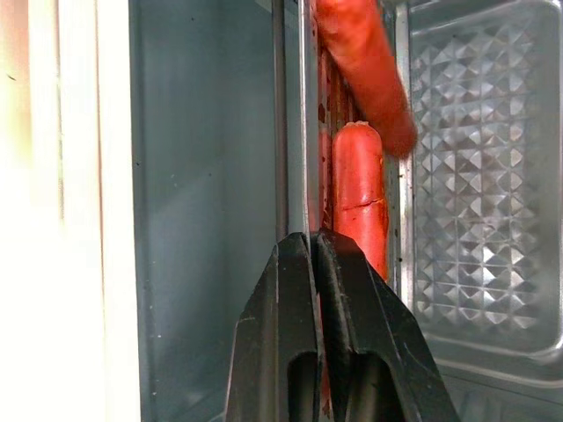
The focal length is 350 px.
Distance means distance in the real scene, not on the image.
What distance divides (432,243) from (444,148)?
0.068 meters

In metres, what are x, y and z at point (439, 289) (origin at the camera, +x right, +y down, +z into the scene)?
(0.112, 0.054, 0.237)

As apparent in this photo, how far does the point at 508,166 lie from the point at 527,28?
8.4 centimetres

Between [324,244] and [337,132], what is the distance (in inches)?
1.79

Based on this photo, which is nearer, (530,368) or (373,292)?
(373,292)

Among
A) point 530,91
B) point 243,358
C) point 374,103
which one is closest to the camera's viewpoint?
point 243,358

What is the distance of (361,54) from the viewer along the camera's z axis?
4.15 inches

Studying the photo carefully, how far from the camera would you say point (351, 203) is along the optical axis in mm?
102

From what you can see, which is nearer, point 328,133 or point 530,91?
point 328,133

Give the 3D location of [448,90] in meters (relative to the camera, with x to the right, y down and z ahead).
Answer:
(0.113, -0.080, 0.226)

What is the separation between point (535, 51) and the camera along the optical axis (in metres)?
0.211

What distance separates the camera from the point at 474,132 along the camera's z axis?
0.710 feet

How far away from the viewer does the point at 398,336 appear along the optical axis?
0.199 ft

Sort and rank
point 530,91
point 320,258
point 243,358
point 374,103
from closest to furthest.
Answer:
point 243,358, point 320,258, point 374,103, point 530,91

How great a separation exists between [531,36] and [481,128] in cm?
6.1

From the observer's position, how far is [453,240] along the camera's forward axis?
24.0 cm

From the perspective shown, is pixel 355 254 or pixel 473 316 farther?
pixel 473 316

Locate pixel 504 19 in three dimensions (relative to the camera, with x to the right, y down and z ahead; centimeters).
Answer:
(13.9, -11.6, 20.8)

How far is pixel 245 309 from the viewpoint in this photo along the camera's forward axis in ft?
0.229

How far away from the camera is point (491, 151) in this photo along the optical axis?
211 millimetres

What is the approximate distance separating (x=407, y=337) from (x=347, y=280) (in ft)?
0.049

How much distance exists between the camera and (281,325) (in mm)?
61

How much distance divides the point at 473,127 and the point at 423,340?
7.76 inches
